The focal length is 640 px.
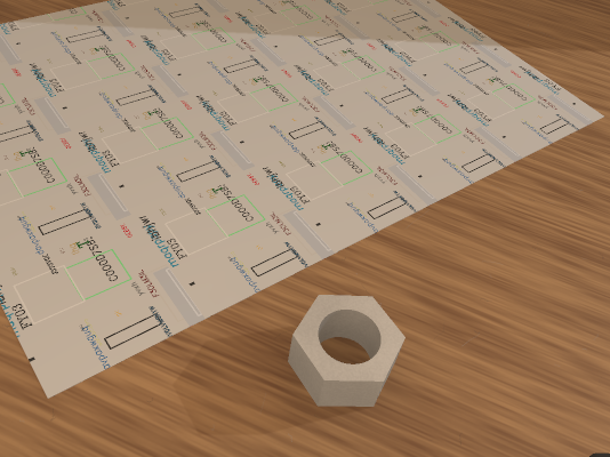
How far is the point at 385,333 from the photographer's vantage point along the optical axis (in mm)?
210

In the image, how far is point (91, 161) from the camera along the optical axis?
0.271 metres

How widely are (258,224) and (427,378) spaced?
0.292 feet

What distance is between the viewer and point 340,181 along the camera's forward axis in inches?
11.04

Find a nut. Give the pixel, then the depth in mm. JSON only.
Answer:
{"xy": [355, 327], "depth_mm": 221}

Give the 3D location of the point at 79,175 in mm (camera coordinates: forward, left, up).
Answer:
(265, 93, 22)

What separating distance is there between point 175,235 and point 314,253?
54 mm

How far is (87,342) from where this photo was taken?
0.704ft

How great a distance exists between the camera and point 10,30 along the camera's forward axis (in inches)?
12.89

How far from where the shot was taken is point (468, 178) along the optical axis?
11.47 inches

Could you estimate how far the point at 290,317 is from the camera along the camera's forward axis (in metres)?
0.231

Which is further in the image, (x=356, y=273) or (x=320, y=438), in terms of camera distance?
(x=356, y=273)

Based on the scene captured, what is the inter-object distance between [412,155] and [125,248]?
0.136 m

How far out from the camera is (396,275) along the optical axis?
0.249m

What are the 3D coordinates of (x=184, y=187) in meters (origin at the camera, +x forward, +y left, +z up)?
(0.267, 0.050, 0.017)

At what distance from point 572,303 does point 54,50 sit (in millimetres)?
267
